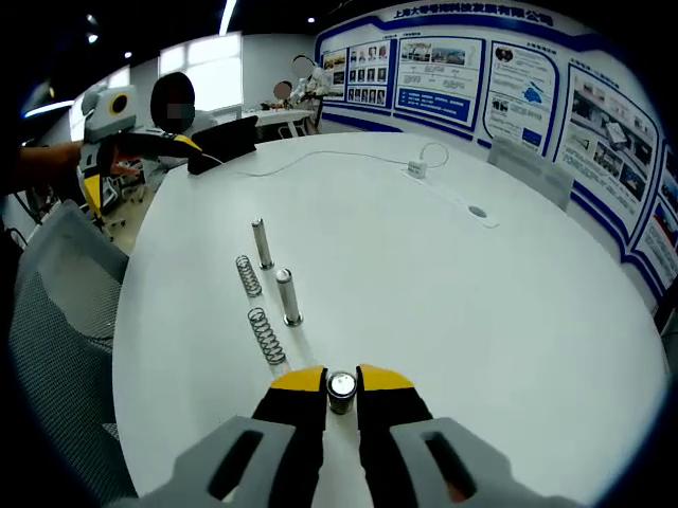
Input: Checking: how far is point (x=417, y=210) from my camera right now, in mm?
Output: 347 millimetres.
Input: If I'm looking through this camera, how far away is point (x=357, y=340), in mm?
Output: 177 millimetres.
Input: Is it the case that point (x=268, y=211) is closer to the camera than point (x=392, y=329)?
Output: Nope.
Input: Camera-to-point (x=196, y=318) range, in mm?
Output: 179 millimetres.
